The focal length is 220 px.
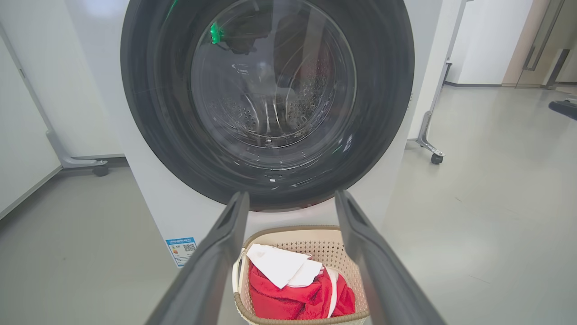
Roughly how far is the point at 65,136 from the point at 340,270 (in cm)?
130.1

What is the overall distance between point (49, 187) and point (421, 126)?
183.2 centimetres

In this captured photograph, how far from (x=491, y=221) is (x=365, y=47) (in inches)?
31.55

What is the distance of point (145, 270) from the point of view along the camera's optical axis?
595 mm

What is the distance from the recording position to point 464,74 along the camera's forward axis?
2.726 m

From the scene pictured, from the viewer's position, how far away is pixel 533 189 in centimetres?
88.5

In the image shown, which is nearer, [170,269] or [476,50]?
[170,269]

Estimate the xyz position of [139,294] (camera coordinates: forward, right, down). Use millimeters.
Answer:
(533, -368, 335)

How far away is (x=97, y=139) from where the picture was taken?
3.294 ft

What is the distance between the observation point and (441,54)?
0.961m

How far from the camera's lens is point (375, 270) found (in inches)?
2.62

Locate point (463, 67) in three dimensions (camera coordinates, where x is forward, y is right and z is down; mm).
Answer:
(2674, 2187, -1151)

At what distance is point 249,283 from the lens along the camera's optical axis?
474 millimetres

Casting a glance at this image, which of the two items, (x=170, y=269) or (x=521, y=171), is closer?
(x=170, y=269)

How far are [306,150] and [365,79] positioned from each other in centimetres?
18.1

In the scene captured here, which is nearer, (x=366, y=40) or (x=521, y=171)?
(x=366, y=40)

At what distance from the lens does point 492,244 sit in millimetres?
650

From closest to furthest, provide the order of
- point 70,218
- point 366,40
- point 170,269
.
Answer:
point 366,40 < point 170,269 < point 70,218

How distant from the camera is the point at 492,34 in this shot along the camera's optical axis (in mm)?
2466

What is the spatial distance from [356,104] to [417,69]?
129mm

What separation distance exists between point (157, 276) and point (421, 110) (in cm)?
127.3

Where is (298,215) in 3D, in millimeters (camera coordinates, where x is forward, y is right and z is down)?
(535, 24, 136)

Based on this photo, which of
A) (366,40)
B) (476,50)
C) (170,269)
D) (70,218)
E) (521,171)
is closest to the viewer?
(366,40)
